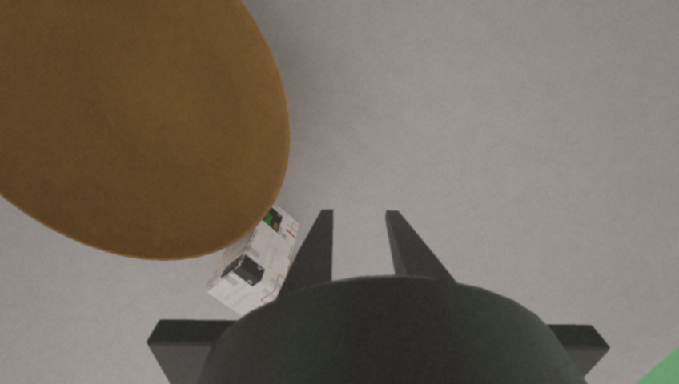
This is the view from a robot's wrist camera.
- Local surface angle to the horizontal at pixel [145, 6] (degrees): 37°
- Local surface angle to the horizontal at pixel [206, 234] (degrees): 65°
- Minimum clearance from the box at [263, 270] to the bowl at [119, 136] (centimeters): 0.5 cm
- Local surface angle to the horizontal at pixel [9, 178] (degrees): 74°
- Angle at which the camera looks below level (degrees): 62°
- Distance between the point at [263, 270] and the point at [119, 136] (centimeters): 14.7 cm
